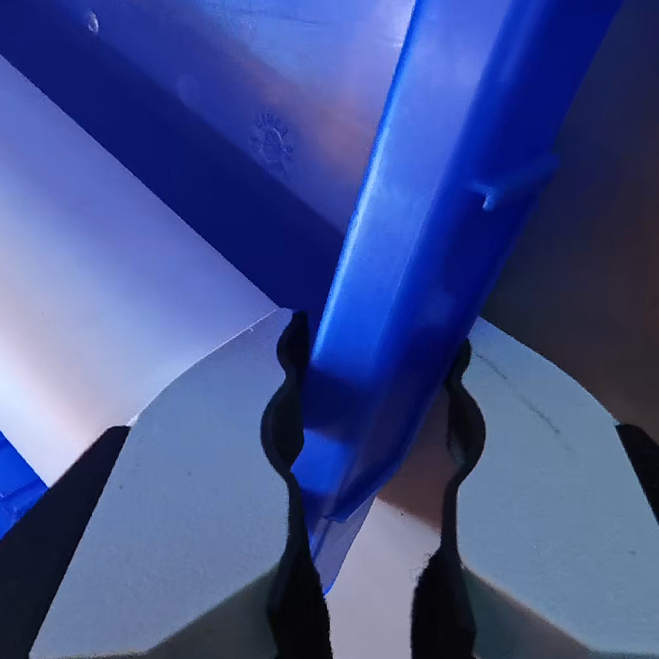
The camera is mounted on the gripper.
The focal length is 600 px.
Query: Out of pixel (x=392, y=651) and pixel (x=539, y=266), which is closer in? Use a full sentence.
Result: Of pixel (x=392, y=651) and pixel (x=539, y=266), the camera is closer to pixel (x=539, y=266).
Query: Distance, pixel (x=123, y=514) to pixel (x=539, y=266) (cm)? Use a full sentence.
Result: Between pixel (x=123, y=514) and pixel (x=539, y=266), the distance is 9.3 centimeters.
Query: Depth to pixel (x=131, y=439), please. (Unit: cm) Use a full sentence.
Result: In camera coordinates, pixel (x=131, y=439) has a depth of 9.3 centimeters.
